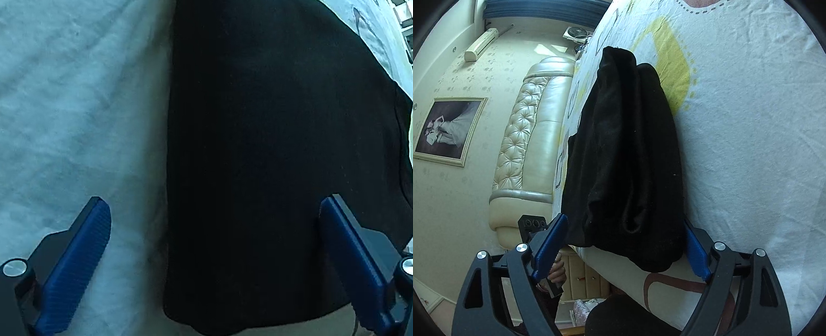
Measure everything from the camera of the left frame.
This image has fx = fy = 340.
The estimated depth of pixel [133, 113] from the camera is 12.1 centimeters.
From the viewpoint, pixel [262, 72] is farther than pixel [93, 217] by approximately 4.7 centimeters.
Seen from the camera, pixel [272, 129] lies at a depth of 13.8 centimeters.
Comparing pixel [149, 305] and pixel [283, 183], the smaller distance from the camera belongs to pixel [149, 305].
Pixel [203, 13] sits 13.3 centimeters from the camera.
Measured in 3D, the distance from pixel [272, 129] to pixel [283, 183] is 2.3 centimeters.
